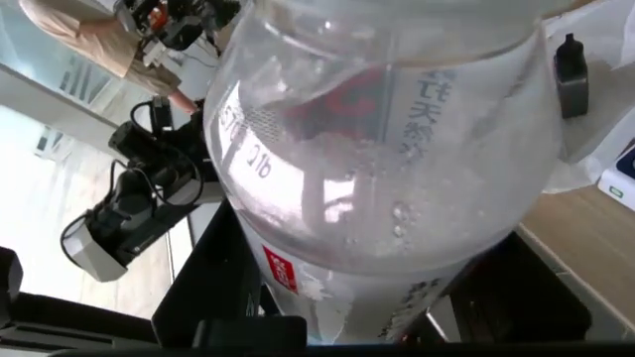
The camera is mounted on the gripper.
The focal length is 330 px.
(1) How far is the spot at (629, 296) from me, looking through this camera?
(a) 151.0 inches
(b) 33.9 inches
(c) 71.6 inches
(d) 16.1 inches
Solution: (d)
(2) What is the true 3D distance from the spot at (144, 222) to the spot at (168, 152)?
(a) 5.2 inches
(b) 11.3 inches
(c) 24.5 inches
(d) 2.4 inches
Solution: (a)
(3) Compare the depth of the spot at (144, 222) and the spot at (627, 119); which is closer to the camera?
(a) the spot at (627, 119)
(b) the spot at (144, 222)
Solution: (a)
